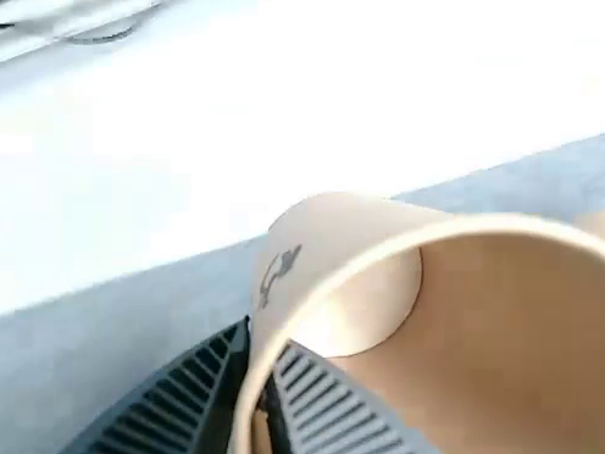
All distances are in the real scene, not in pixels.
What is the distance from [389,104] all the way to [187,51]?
158 mm

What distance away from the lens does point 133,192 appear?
44.5 cm

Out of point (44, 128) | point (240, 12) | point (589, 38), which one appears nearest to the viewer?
point (240, 12)

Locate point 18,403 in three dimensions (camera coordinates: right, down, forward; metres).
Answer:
(-0.236, 0.146, 0.440)

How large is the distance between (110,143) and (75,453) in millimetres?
352

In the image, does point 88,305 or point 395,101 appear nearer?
point 395,101

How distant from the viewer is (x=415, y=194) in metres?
0.480

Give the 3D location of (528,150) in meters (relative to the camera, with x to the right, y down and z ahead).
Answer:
(0.189, -0.063, 0.479)

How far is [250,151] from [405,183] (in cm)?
14.3

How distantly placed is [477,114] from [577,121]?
9.4 cm

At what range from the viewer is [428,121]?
45.3 cm

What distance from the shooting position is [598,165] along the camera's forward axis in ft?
1.494

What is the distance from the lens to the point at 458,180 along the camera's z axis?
1.568ft

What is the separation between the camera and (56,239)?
1.533 ft

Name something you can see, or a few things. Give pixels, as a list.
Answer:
- paper cup (451,363)

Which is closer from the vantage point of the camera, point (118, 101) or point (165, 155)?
point (118, 101)

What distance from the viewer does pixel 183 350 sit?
436 millimetres

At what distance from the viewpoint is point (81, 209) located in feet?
1.469
